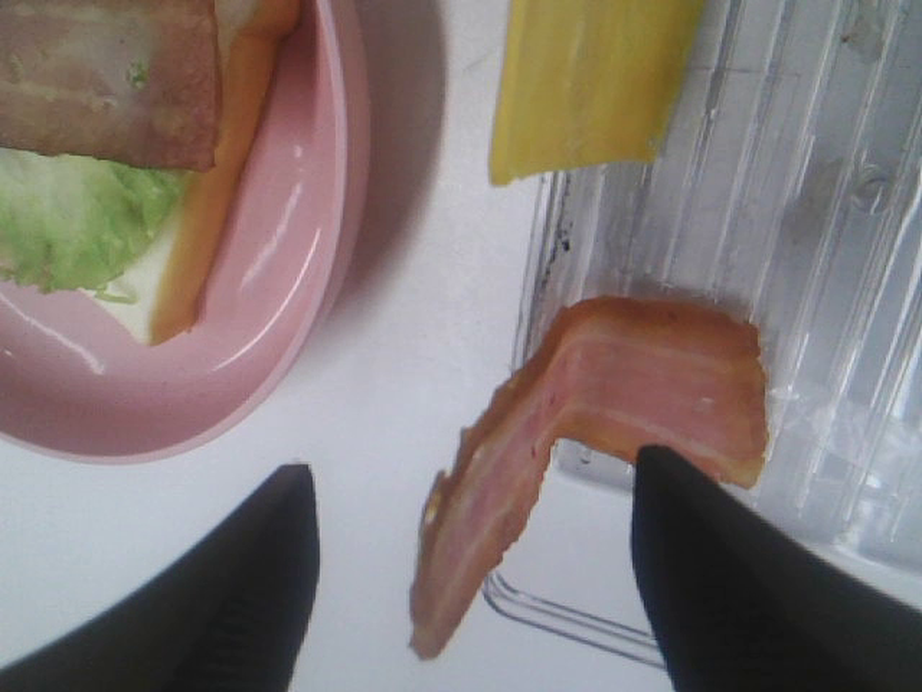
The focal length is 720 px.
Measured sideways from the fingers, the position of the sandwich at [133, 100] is 8 centimeters to the left.
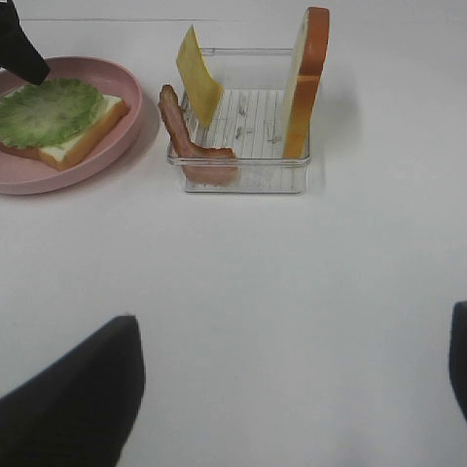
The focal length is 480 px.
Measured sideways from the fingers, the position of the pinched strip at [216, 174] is 6 centimeters to the left.
